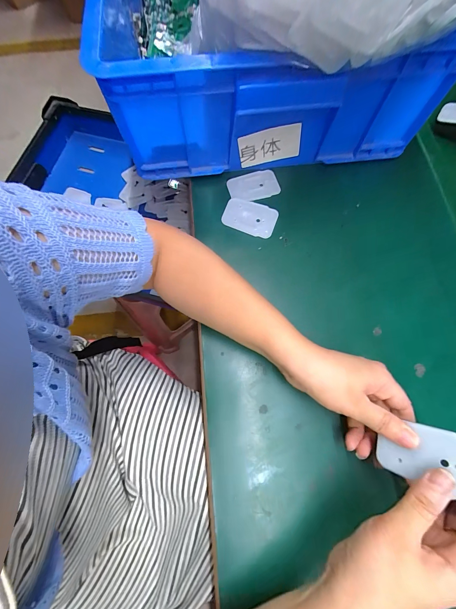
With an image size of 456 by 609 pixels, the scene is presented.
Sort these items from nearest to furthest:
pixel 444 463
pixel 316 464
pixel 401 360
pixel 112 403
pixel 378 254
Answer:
pixel 444 463, pixel 316 464, pixel 401 360, pixel 378 254, pixel 112 403

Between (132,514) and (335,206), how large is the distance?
53.1 cm

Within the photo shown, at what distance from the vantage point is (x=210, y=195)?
0.373 meters

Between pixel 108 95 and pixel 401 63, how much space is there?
0.289 metres

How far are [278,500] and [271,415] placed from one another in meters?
0.076

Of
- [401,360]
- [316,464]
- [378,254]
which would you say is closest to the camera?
[316,464]

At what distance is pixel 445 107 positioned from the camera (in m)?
0.407

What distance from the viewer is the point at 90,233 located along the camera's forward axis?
213 millimetres

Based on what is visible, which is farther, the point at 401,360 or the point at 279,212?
the point at 279,212

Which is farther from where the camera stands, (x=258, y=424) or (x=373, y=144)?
(x=373, y=144)

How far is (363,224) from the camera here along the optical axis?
0.359 m

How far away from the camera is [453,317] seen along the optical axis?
32.1 cm

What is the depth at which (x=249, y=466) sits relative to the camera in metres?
0.271

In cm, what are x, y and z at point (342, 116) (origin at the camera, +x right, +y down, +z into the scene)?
(13.0, -21.5, 30.8)

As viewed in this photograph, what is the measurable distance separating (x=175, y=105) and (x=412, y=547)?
0.421 m

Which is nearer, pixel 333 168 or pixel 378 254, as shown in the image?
pixel 378 254

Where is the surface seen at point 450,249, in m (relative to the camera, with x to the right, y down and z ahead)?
(0.289, -0.071, 0.349)

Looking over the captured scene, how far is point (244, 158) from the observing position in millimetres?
368

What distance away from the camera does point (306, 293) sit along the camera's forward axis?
33.6cm

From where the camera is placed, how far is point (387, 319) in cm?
31.5

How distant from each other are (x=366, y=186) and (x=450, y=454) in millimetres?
328

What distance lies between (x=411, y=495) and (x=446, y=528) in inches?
1.97

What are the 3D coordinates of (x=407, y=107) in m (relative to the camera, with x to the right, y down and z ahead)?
(0.214, -0.234, 0.321)
